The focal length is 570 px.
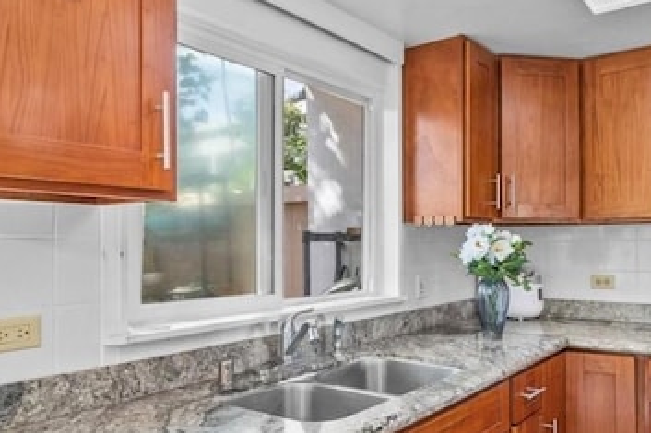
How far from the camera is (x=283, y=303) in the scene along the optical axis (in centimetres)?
211

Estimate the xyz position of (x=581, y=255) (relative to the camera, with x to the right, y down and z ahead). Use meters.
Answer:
(1.38, 0.21, 2.96)

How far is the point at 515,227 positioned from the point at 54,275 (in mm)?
2376

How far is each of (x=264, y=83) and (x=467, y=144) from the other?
91cm

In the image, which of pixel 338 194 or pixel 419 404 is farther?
pixel 338 194

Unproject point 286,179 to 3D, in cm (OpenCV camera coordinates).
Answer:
(-14, -14, 227)

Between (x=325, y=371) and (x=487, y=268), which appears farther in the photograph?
(x=487, y=268)

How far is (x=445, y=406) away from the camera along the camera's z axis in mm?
1454

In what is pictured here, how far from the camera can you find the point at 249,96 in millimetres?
2087

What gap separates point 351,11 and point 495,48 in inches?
30.2

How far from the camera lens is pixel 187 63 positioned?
6.22 ft

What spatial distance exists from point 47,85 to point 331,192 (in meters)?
1.53

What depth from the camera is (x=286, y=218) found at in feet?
7.47

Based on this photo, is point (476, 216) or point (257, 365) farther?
point (476, 216)

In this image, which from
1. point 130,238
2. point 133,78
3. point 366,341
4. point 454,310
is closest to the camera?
point 133,78

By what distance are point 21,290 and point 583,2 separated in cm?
200

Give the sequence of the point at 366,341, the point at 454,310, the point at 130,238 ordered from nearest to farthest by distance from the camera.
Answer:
the point at 130,238 → the point at 366,341 → the point at 454,310

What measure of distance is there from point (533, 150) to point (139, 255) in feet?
6.17

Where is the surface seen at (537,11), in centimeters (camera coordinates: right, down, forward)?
(82, -78, 221)

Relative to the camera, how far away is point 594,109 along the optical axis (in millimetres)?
2681

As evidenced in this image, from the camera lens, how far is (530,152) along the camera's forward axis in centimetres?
268

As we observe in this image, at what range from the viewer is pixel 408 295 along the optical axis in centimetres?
258

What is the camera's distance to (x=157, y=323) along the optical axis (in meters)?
1.70
